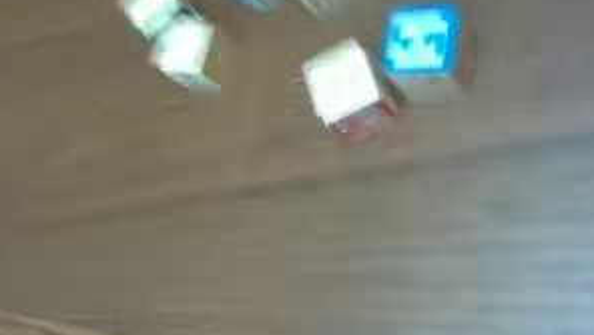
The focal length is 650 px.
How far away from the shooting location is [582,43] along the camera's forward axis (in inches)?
11.83

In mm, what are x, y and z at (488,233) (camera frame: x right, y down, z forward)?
(82, 29, 293)

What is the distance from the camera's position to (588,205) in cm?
27.9

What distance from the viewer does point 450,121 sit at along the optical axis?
0.317m

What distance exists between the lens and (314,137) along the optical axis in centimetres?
34.9

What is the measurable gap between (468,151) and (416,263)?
0.184 feet

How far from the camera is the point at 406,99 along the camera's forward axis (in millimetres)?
326

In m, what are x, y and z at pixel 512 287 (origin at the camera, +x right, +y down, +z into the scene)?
(0.089, 0.051, 0.282)

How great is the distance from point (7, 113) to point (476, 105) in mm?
351

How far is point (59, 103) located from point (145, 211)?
5.07 inches

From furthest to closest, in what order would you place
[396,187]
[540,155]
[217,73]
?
[217,73]
[396,187]
[540,155]

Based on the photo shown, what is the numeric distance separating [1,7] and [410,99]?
382 mm

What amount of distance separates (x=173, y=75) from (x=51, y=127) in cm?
13.3

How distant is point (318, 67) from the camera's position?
32.6cm

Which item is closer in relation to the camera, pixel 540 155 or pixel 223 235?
pixel 540 155

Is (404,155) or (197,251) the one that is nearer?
(404,155)

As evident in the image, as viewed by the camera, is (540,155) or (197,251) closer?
(540,155)

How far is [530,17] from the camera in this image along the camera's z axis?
1.034 feet

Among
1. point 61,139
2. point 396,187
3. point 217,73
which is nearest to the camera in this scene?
point 396,187

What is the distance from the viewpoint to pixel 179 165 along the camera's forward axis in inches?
15.26

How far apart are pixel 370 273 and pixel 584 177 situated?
9.9 cm

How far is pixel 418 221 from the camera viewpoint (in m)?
0.309

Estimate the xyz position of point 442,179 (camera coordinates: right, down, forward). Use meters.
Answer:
(0.066, 0.006, 0.311)
